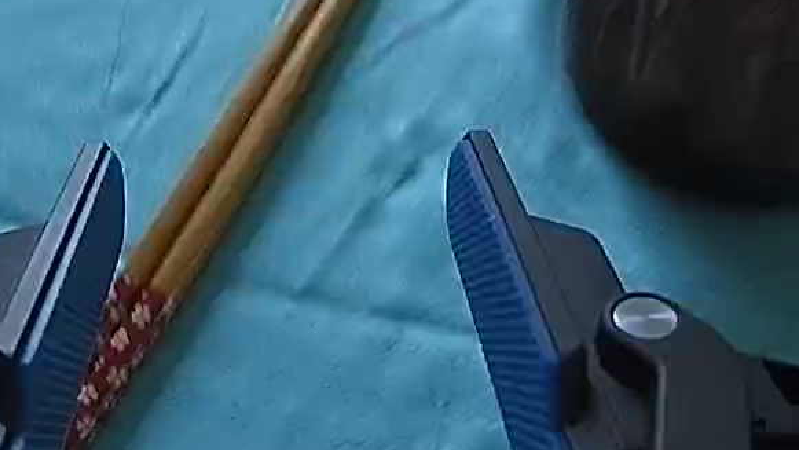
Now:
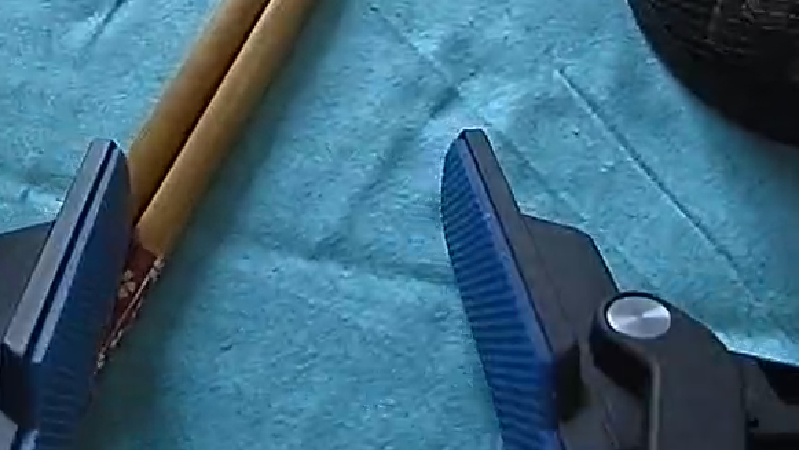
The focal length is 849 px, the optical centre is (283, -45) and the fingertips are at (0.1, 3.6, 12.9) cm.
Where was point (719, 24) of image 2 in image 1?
[629, 103]
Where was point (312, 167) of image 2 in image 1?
[299, 228]
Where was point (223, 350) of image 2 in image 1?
[222, 370]
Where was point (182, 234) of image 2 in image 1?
[193, 281]
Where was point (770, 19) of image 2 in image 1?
[665, 99]
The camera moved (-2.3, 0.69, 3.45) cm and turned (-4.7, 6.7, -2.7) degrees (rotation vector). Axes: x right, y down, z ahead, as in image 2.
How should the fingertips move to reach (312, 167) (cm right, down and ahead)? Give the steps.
Match in image 1: (299, 228)
Lens distortion: small
Corrected for the turn = (299, 228) rotated by (4.7, -6.7, 2.7) degrees = (189, 152)
Disparity in x = 189 - 312 = -123 px
Pixels from centre = 189 - 283 = -94 px
Depth = (focal length × move right - pixels from centre × move ahead) / disparity = (849 × (-2.3) - (-94) × 3.45) / (-123) = (-1952.7 - (-324.3)) / (-123) = -1628.4 / (-123) = 13.2 cm
Right of the camera = (x - centre x) × depth / focal length = (312 - 283) × 13.2 / 849 = 0.5 cm
Down from the camera = (y - centre y) × depth / focal length = (167 - (-45)) × 13.2 / 849 = 3.3 cm
Offset = (right, down, depth) - fingertips = (0.5, 3.3, 13.2) - (0.1, 3.6, 12.9) = (0.4, -0.3, 0.3) cm
Between the fingers? yes
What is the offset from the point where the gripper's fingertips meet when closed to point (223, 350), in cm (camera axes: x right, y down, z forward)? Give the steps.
Match in image 1: (222, 370)
Lens distortion: large, but it mostly cancels out here
Corrected for the turn = (222, 370) rotated by (4.7, -6.7, 2.7) degrees = (107, 287)
Disparity in x = 107 - 223 = -116 px
Pixels from centre = 107 - 283 = -176 px
Depth = (focal length × move right - pixels from centre × move ahead) / disparity = (849 × (-2.3) - (-176) × 3.45) / (-116) = (-1952.7 - (-607.2)) / (-116) = -1345.5 / (-116) = 11.6 cm
Right of the camera ≈ -0.9 cm
Down from the camera ≈ 5.8 cm
Offset = (right, down, depth) - fingertips = (-0.9, 5.8, 11.6) - (0.1, 3.6, 12.9) = (-1.0, 2.2, -1.3) cm
Between the fingers? maybe
